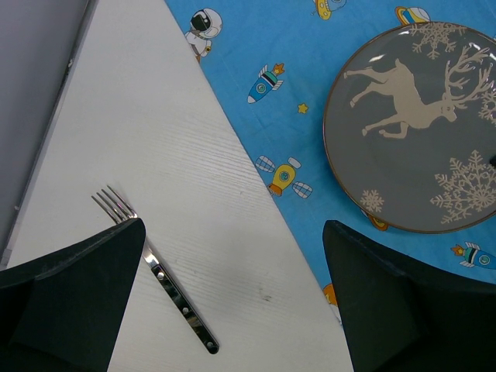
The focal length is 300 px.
**so is the fork left of the tool tip or what
(yes/no)**
yes

**How far must I push the gripper forward so the fingertips line up with the fork? Roughly is fine. Answer in a sentence.**
The gripper's remaining advance to be level with the fork is 12 centimeters.

**Tell me the distance from the viewpoint to the reindeer plate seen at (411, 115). Roughly is fine. Answer in a sentence.**
From the lens, the reindeer plate is about 34 centimeters away.

**Which side of the fingers is the reindeer plate on, and how far over? Roughly is fine. Answer in a sentence.**
The side offset from the fingertips to the reindeer plate works out to 19 centimeters to the right.

**how far is the blue cloth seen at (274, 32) away from the gripper tips
Roughly is fine. Answer in a sentence.**
The gap from the gripper tips to the blue cloth is around 28 centimeters.

